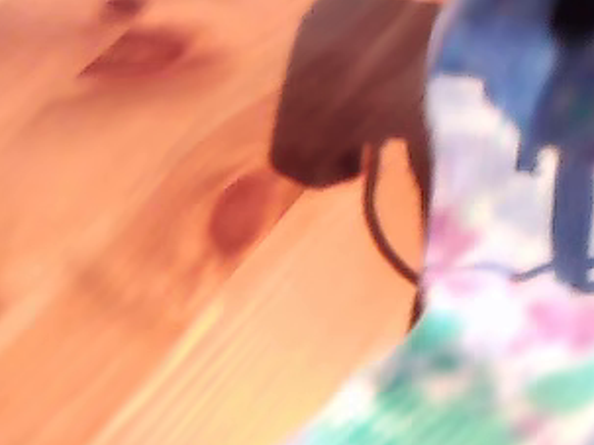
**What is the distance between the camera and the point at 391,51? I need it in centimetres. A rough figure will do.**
~33 cm

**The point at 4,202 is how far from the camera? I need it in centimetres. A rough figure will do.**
~28 cm

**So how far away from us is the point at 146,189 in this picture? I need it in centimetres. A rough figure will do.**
~29 cm

